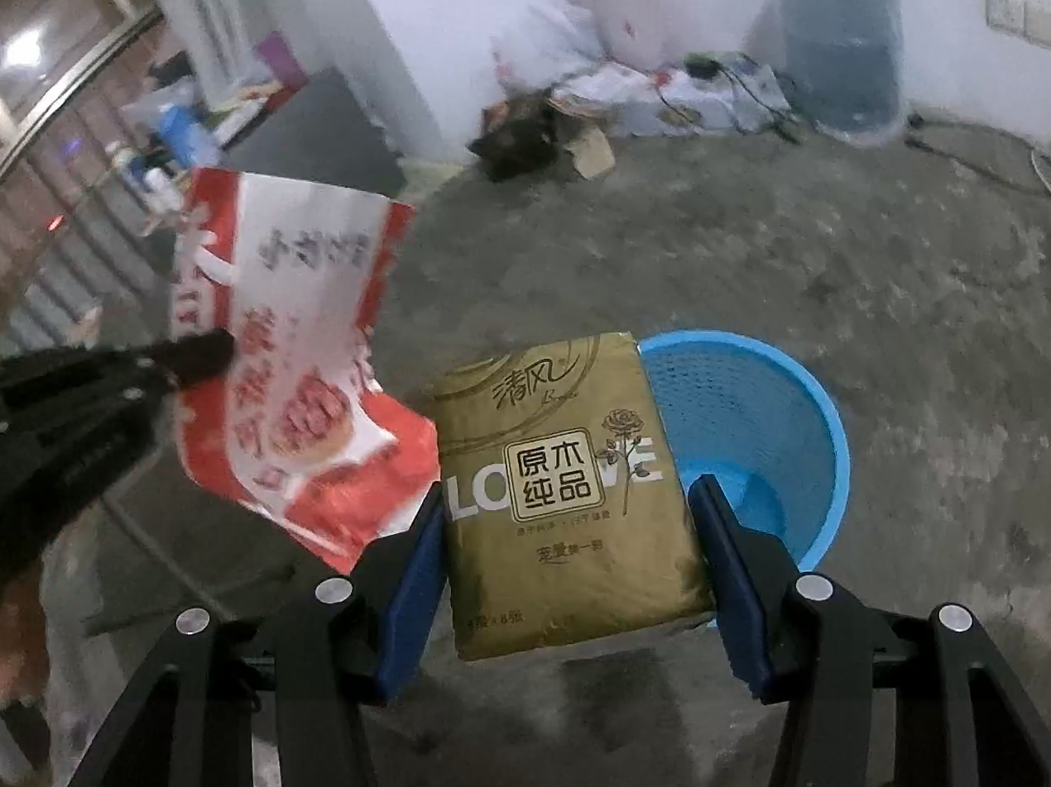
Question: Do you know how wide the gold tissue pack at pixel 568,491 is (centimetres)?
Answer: 4.9 centimetres

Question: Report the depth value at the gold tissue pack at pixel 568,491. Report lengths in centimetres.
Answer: The gold tissue pack at pixel 568,491 sits about 10.2 centimetres away.

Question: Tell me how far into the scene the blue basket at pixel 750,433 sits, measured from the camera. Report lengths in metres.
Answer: It's about 0.508 metres away.

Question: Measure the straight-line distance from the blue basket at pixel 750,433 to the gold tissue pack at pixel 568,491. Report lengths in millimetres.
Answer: Just about 450 millimetres.

